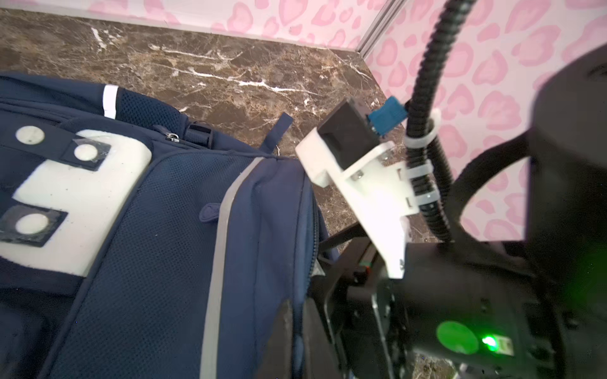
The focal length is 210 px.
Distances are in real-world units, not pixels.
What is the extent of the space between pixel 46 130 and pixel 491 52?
740 mm

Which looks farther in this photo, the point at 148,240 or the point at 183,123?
the point at 183,123

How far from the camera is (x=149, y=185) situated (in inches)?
7.16

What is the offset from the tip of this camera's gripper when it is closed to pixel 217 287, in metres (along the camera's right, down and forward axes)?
(-0.043, 0.001, 0.026)

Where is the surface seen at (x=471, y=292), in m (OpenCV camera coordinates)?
(0.079, 0.044, 0.095)

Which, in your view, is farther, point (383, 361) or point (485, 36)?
point (485, 36)

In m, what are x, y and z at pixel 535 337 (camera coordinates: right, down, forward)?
(0.093, 0.054, 0.082)

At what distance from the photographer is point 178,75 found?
1.162ft

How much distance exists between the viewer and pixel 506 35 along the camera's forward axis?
447 mm

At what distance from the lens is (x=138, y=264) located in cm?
14.9

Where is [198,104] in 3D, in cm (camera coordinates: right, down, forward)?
(-15.9, -13.0, 34.8)

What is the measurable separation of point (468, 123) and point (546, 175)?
614 mm

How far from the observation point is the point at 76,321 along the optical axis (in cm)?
12.4

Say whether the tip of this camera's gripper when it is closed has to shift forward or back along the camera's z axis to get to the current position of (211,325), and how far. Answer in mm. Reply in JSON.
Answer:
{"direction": "forward", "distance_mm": 19}

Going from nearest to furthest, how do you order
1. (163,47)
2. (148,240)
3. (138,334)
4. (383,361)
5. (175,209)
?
(383,361) < (138,334) < (148,240) < (175,209) < (163,47)

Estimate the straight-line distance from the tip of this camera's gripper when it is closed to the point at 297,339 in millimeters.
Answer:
18

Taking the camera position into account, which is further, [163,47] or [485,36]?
[485,36]

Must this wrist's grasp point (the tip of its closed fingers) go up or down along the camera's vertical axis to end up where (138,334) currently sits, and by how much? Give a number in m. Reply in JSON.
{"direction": "down", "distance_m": 0.033}

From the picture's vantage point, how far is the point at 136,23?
1.209 ft

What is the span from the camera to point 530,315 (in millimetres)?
84

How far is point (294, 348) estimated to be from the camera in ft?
0.238

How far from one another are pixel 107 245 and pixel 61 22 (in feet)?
1.228

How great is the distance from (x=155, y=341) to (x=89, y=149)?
153 mm

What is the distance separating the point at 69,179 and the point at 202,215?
10.1 centimetres

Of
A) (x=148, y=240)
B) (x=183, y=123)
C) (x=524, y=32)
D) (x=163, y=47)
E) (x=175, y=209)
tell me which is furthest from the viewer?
(x=524, y=32)

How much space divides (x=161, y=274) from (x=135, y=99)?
20.6 cm

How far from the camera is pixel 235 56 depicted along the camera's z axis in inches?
16.81
